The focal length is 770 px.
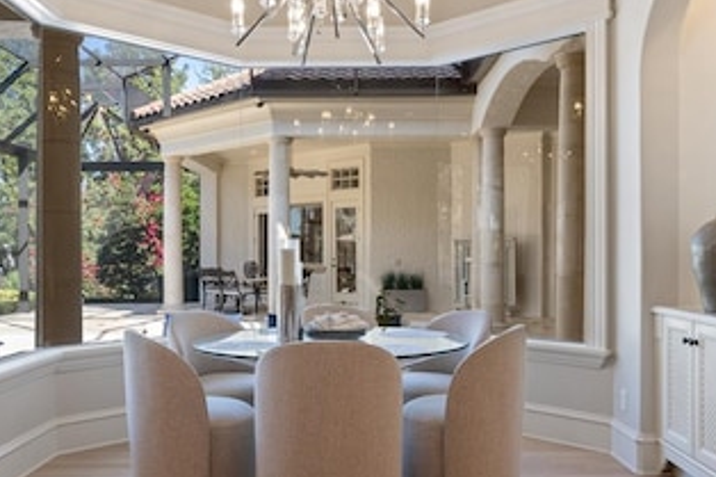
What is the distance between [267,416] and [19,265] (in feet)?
6.90

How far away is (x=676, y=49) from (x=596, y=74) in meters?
0.49

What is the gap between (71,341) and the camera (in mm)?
4617

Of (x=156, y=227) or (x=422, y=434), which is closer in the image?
(x=422, y=434)

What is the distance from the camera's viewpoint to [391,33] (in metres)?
5.40

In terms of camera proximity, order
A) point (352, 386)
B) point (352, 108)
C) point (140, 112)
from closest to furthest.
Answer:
point (352, 386)
point (140, 112)
point (352, 108)

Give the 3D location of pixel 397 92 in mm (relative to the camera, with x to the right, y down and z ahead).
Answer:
(296, -1114, 5826)

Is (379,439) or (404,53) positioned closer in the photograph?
(379,439)

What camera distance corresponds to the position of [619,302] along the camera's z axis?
4448mm

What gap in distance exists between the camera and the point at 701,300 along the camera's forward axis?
13.1 ft

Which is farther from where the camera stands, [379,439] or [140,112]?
[140,112]

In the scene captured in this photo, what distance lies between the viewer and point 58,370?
448 cm

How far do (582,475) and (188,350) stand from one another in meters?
2.20

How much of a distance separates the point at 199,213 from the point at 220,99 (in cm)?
87

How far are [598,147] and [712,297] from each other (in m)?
1.20

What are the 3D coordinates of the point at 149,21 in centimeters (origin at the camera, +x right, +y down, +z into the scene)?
(-134, -139, 480)

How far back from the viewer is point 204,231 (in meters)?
5.82

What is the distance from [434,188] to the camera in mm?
5900

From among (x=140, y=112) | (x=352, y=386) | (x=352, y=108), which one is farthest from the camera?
(x=352, y=108)

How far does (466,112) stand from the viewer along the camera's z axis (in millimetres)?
5668

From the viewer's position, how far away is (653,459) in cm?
414

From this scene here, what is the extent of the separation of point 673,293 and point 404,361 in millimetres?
1579

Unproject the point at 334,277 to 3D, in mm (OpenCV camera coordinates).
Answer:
(-199, 302, 6125)
